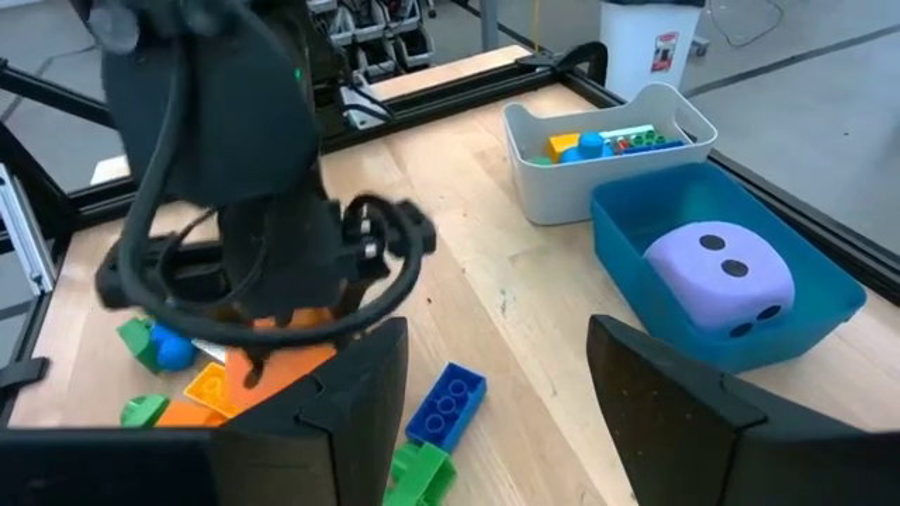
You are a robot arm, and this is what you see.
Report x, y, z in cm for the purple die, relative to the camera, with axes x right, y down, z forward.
18.8, 1.1, 31.0

